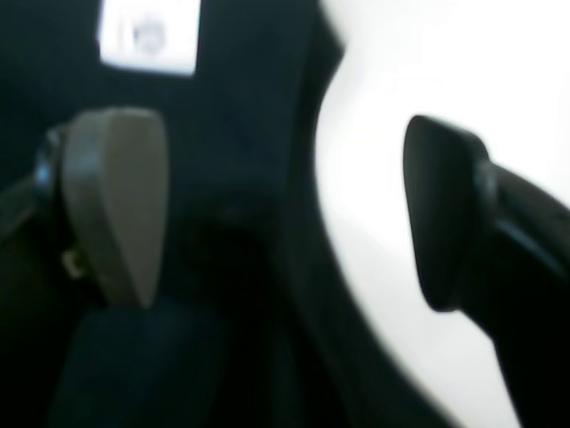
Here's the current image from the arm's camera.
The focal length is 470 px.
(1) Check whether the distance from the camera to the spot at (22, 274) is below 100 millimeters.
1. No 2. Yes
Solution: 2. Yes
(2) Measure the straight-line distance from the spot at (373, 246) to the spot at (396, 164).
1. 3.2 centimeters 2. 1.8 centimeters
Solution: 1. 3.2 centimeters
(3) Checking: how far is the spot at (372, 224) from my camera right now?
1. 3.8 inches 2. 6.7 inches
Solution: 2. 6.7 inches
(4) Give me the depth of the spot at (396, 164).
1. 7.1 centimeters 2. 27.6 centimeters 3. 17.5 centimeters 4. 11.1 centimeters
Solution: 3. 17.5 centimeters
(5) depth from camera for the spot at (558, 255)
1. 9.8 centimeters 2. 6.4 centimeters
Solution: 2. 6.4 centimeters
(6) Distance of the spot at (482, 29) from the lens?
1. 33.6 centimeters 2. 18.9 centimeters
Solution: 2. 18.9 centimeters
